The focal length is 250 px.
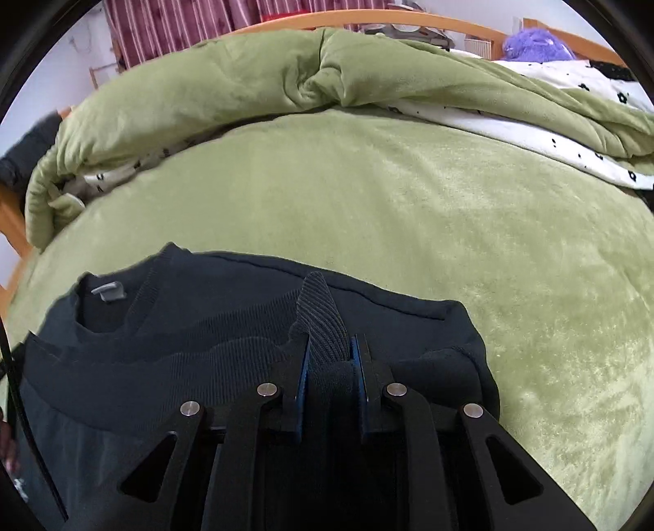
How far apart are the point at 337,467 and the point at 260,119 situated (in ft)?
1.580

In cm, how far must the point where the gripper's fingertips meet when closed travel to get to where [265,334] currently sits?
3.9

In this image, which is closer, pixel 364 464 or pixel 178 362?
pixel 364 464

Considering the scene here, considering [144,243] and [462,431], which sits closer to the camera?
[462,431]

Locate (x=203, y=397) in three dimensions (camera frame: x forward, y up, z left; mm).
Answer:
(104, -59, 64)

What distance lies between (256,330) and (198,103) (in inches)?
16.15

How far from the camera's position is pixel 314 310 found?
0.130 metres

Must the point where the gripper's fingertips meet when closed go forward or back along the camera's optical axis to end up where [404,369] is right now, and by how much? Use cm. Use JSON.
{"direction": "back", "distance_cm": 2.6}

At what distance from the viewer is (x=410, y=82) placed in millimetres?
266

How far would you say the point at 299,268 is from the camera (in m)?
0.157

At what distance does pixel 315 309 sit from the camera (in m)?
0.131

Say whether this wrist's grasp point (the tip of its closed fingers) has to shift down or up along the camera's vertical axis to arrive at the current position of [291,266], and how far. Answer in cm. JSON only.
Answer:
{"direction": "up", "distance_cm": 4.4}

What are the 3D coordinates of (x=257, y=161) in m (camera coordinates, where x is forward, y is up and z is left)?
(0.279, 0.145, 0.093)

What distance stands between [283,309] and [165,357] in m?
0.085

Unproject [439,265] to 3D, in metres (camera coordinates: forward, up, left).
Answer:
(0.151, 0.008, -0.068)

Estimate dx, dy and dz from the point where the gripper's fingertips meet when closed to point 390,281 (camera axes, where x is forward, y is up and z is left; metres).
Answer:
(0.022, 0.035, -0.034)

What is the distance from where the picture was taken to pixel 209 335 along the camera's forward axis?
13.7cm

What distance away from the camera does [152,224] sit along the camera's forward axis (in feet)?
0.786

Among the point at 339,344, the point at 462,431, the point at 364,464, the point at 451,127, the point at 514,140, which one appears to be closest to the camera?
the point at 462,431

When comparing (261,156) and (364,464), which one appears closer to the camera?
(364,464)

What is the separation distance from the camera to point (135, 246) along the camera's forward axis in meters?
0.220

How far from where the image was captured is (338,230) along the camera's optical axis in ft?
0.604

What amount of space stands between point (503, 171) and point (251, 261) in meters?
0.267

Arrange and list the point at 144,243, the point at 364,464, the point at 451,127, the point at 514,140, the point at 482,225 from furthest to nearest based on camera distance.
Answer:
1. the point at 451,127
2. the point at 514,140
3. the point at 144,243
4. the point at 482,225
5. the point at 364,464

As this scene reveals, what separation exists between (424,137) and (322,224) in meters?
0.200

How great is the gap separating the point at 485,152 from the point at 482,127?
7.4 centimetres

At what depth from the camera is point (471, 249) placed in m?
0.154
